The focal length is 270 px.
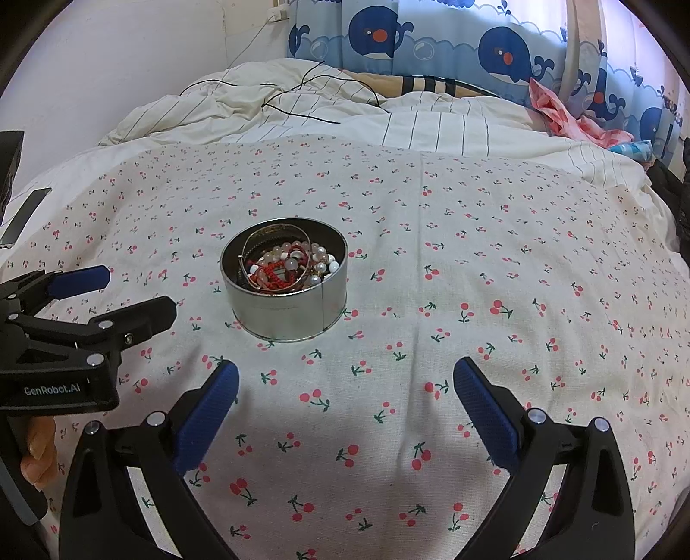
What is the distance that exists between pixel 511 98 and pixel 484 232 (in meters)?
0.846

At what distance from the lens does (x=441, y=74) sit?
0.655 meters

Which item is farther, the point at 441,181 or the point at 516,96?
the point at 516,96

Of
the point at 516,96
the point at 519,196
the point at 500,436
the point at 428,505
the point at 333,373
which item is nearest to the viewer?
the point at 500,436

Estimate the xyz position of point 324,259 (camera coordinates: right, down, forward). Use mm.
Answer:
(-16, -21, 188)

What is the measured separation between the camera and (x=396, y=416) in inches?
5.35

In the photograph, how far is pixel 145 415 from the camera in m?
0.131

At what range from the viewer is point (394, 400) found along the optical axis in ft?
0.466

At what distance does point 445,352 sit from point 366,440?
7.0 centimetres

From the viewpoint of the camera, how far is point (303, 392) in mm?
150

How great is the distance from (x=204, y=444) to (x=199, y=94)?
0.849 metres

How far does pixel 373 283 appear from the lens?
218 millimetres

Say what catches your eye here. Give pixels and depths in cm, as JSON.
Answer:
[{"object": "cherry-print sheet", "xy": [431, 302], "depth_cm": 19.4}, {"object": "round metal tin", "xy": [285, 308], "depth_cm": 16.3}]

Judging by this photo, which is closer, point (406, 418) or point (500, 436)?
point (500, 436)

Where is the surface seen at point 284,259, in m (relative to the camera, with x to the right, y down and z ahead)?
(-0.048, -0.023, 0.202)

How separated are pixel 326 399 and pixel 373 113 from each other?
27.38 inches

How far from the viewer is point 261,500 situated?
0.108 m

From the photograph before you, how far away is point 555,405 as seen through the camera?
0.129 metres
